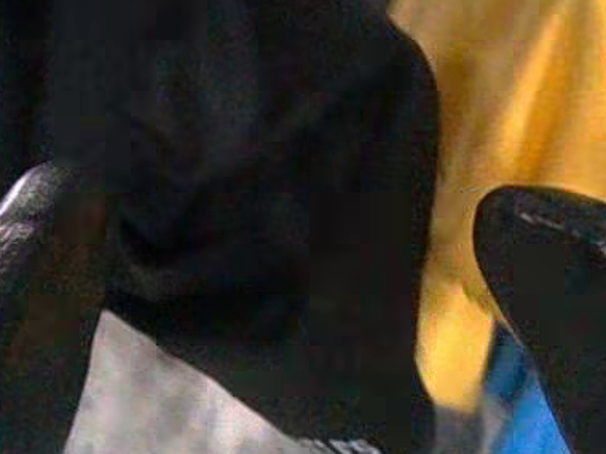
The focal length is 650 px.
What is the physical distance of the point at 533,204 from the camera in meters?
0.093

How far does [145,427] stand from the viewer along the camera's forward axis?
82.4cm

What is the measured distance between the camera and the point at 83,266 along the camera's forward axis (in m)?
0.083

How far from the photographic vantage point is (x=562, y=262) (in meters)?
0.083

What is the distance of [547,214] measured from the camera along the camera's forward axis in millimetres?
88

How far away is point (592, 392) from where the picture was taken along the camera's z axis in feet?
0.258

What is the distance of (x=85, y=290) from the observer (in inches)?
3.31

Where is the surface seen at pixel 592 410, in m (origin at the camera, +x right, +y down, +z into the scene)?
(0.033, 0.021, 0.079)

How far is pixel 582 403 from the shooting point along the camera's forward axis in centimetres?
8.1

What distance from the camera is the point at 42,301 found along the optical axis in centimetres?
6.8
